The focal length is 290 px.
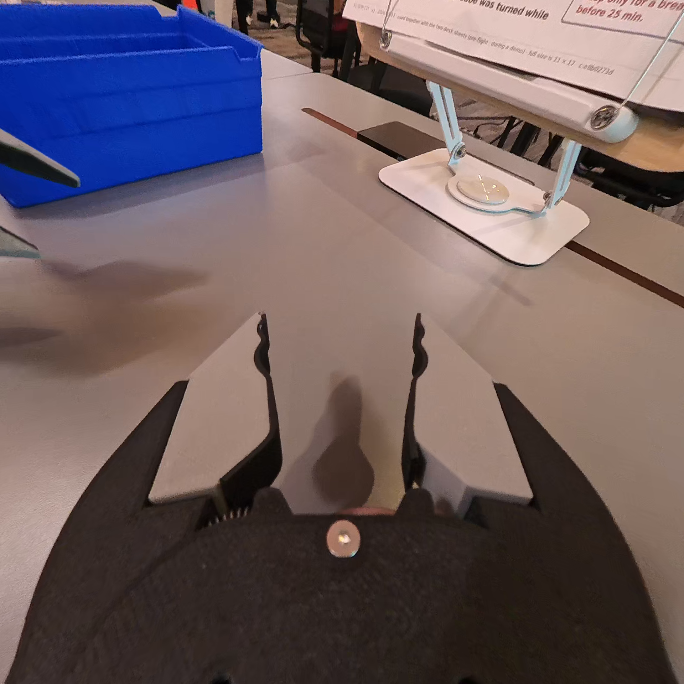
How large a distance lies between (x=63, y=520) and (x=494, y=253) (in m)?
0.379

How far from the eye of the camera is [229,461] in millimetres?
66

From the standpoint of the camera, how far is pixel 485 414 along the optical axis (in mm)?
79

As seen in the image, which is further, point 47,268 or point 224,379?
point 47,268

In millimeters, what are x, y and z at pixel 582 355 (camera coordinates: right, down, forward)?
(192, 11, 228)

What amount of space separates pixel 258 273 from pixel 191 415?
0.192 m

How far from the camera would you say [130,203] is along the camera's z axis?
293 millimetres

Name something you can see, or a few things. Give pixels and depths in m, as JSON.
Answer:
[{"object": "stand", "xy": [485, 207], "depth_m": 0.331}, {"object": "desk", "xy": [296, 240], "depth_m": 0.281}, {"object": "bin", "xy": [129, 100], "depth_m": 0.263}]

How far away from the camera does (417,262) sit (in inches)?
10.91

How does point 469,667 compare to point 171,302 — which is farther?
point 171,302

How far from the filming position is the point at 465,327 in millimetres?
235

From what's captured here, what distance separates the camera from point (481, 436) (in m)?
0.073

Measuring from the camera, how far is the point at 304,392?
0.625 ft

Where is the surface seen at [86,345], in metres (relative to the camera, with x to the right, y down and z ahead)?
(-0.175, 0.002, 0.197)

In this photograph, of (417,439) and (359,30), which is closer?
(417,439)

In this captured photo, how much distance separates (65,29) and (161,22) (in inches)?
4.33

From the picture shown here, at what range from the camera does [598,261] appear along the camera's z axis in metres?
0.303

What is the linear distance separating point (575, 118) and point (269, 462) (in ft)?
0.853
